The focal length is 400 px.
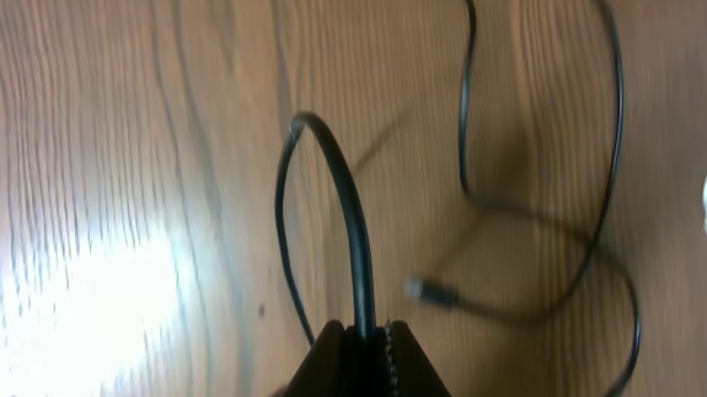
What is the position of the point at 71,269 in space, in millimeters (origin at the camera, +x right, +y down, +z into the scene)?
(-188, 48, 272)

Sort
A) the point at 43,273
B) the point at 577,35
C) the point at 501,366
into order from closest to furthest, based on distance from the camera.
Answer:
the point at 43,273 → the point at 501,366 → the point at 577,35

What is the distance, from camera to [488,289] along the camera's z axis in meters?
0.310

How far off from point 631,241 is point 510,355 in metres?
0.144

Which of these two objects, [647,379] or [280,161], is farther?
[647,379]

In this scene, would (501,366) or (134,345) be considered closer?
(134,345)

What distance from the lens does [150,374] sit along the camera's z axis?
276mm

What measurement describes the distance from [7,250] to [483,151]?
34.1 centimetres

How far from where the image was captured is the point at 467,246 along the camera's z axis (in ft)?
1.015

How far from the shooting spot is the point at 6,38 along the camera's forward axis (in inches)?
10.72

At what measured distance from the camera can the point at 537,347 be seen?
314 millimetres

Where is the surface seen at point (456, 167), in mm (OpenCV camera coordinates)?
(81, -24, 311)

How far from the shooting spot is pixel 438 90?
311 millimetres

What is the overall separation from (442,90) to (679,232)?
0.812 feet

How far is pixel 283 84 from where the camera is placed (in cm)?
29.5

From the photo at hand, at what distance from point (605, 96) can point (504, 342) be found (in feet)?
0.734

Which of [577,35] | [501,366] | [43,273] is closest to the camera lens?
[43,273]

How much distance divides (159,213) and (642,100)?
40.2cm

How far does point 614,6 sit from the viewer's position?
13.24 inches

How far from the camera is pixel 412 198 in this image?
1.000ft

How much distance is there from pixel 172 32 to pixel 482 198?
25.9cm

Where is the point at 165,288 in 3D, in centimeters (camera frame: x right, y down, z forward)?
(-13.0, 6.2, 27.9)
